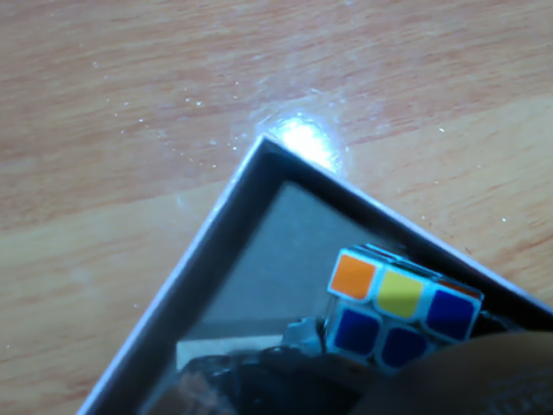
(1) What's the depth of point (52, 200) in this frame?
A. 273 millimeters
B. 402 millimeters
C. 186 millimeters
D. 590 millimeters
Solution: A
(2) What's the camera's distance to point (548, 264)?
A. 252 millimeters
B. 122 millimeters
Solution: A
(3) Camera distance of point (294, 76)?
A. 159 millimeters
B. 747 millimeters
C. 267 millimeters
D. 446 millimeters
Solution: C
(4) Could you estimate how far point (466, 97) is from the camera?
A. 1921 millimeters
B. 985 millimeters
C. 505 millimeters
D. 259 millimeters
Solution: D
